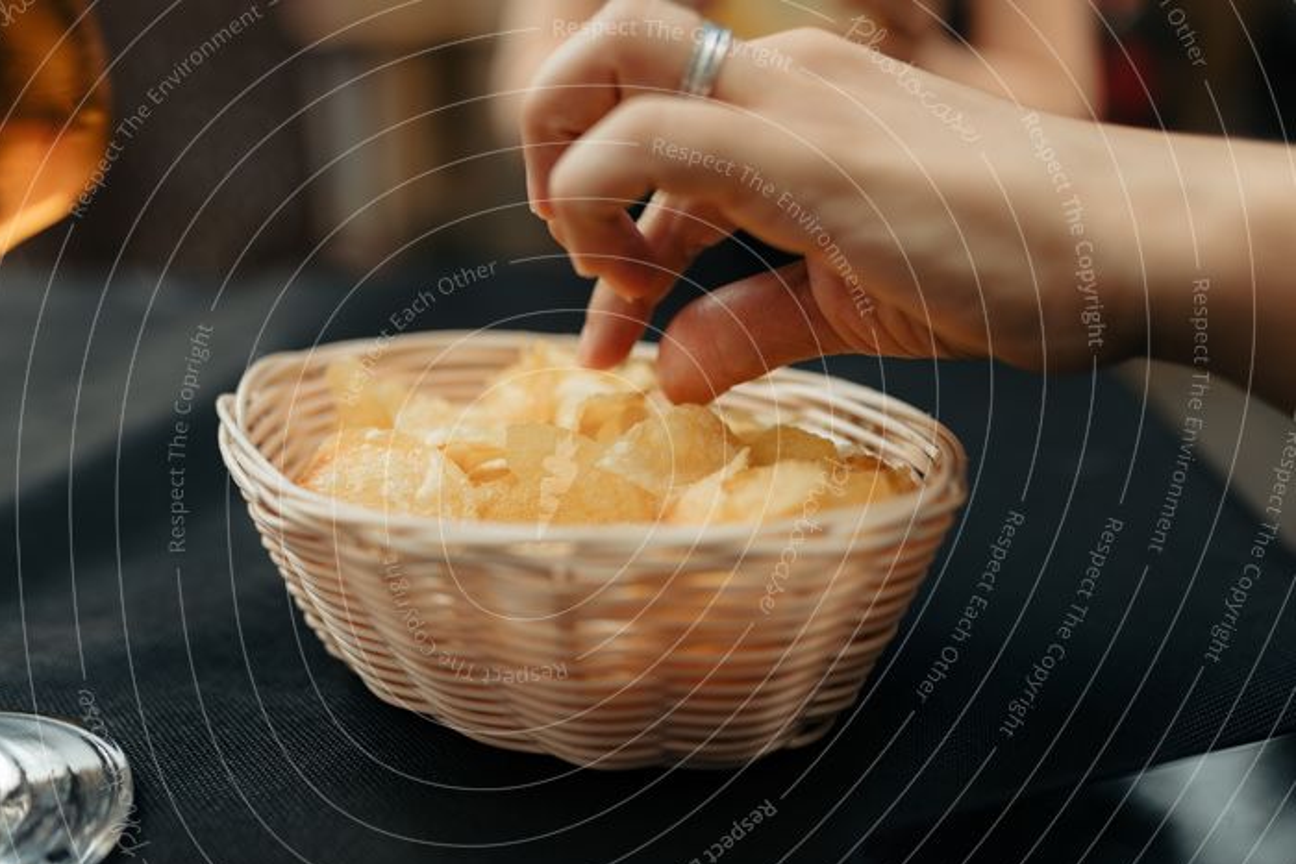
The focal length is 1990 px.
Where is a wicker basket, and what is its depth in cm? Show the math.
Position in the image: (595, 587)
Edge pixels: (261, 531), (900, 615)
Size in the image = sqrt((900 - 261)^2 + (615 - 531)^2) = 644 px
Real size: about 15.5 cm
Distance from the camera = focal length * real size / size in the image = 1990 * 15.5 / 644 = 47.9 cm
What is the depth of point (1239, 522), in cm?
61.2
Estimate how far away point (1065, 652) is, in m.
0.541
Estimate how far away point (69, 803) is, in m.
0.472
